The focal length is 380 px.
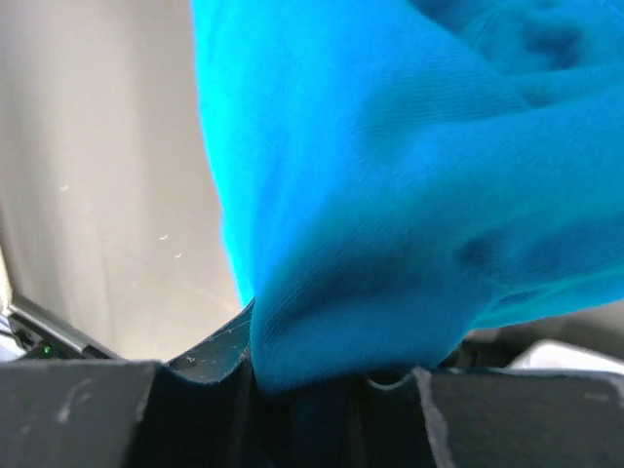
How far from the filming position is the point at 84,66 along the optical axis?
305 millimetres

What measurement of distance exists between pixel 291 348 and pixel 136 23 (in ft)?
0.927

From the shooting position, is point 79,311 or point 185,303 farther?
point 79,311

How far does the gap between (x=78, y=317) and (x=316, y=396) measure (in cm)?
52.6

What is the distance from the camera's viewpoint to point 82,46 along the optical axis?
297mm

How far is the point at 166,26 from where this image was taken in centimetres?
25.7

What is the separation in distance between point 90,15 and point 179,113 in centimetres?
9.8

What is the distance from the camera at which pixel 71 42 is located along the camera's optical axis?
29.9 cm

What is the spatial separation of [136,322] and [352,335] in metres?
0.422

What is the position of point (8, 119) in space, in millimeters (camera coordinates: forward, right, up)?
(379, -304, 118)

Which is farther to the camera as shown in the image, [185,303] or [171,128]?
[185,303]

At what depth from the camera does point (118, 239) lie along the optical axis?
15.13 inches

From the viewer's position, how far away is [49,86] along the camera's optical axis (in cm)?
33.2

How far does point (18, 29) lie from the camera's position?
0.319 metres

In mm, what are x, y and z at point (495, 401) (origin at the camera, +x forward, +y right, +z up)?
(32, 16, -14)

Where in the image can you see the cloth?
(390, 175)

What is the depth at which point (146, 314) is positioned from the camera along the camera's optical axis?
1.384ft

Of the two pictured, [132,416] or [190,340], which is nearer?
[132,416]
